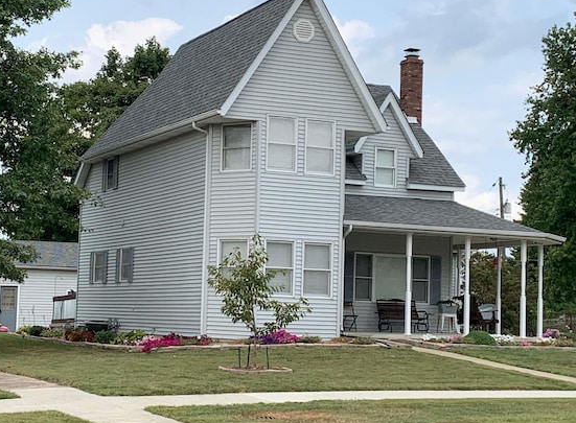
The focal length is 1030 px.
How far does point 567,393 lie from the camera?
18799mm

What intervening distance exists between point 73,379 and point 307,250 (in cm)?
1119

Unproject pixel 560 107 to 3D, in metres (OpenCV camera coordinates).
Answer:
(12.02, -4.61, 45.38)

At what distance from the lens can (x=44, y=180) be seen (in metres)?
25.8

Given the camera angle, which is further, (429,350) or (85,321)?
(85,321)

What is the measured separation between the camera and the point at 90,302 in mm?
35523

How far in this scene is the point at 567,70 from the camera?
44956mm

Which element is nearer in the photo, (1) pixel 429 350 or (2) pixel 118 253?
(1) pixel 429 350

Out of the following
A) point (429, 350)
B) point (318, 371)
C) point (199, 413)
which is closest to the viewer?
point (199, 413)

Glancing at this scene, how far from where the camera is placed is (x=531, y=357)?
81.6 ft

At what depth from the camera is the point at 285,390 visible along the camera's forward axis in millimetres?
17229

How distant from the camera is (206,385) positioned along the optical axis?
1716cm

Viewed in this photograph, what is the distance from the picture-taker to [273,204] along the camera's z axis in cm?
2736

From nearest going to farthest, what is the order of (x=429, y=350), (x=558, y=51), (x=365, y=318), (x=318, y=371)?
(x=318, y=371) < (x=429, y=350) < (x=365, y=318) < (x=558, y=51)

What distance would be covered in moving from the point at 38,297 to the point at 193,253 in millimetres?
21787

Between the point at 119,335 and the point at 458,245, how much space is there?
12.4 m

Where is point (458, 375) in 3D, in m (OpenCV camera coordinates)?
(3.38, 3.26, 20.50)

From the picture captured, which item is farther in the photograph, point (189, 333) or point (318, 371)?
point (189, 333)

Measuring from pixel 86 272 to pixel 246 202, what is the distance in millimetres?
11099

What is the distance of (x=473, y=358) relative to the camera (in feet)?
80.1

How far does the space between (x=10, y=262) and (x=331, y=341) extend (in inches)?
330

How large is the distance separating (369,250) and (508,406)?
641 inches

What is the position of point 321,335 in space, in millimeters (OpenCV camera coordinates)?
(900, 3348, 27732)
